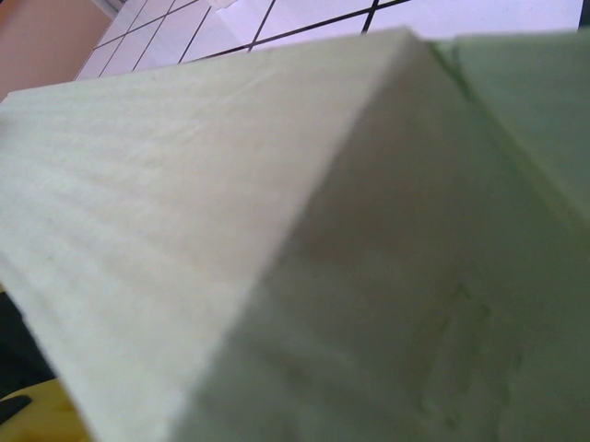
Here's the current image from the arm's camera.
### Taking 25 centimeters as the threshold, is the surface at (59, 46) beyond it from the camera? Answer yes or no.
yes

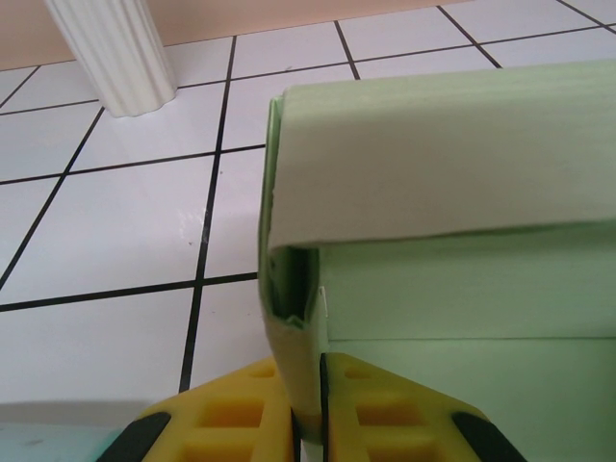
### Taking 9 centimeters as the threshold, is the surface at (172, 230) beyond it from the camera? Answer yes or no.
yes

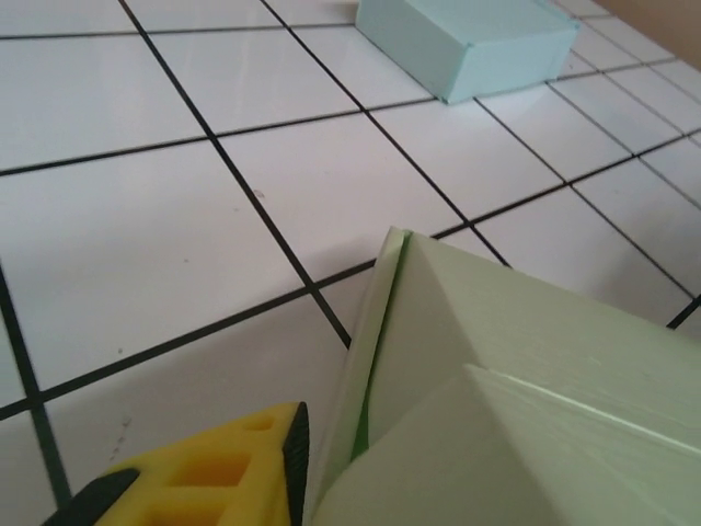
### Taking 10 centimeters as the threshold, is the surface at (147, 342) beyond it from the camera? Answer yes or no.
yes

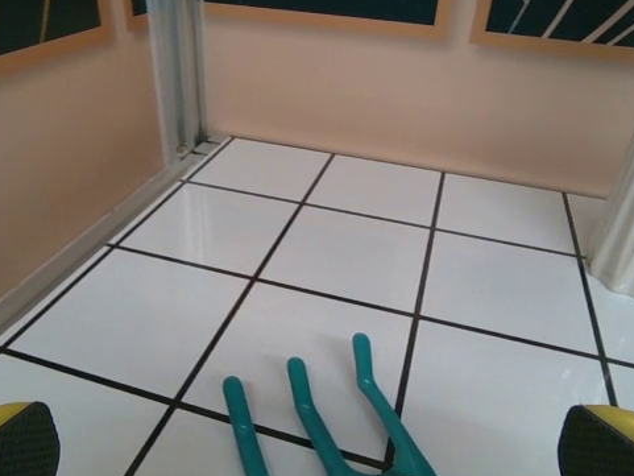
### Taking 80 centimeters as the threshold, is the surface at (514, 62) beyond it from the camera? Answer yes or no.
no

